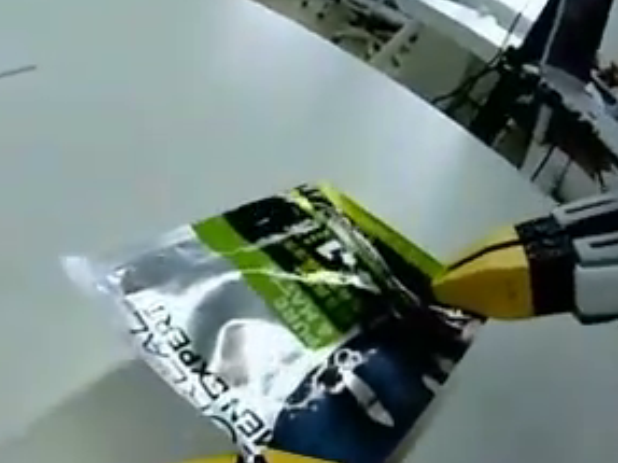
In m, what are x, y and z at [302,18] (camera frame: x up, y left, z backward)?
(1.766, 0.016, -3.491)

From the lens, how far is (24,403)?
14.8 centimetres

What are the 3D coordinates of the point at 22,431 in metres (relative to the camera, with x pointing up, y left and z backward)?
(-0.079, 0.111, -0.140)

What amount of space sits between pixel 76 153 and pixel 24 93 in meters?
0.095

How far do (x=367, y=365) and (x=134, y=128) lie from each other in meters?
0.244

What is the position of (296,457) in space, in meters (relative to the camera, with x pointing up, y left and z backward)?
(-0.056, 0.002, -0.103)

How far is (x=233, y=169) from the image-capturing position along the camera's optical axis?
31.7 centimetres

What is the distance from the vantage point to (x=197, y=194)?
0.282 metres

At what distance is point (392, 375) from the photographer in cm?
16.3

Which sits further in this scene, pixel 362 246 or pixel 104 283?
pixel 362 246

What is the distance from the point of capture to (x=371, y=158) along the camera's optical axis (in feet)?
1.329

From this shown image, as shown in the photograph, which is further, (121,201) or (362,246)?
(121,201)

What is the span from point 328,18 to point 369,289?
3.987 metres

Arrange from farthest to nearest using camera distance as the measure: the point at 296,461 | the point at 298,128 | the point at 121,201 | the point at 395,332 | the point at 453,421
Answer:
the point at 298,128 → the point at 121,201 → the point at 453,421 → the point at 395,332 → the point at 296,461

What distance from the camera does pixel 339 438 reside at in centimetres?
13.3

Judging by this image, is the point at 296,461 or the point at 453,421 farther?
the point at 453,421

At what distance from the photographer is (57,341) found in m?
0.175

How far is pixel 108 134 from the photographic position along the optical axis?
29.5cm

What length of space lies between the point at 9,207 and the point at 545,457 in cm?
35.1

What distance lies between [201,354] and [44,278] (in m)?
0.115

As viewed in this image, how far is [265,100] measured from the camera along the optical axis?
417mm

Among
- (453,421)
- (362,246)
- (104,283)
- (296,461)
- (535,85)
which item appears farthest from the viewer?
(535,85)

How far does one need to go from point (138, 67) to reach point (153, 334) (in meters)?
0.333
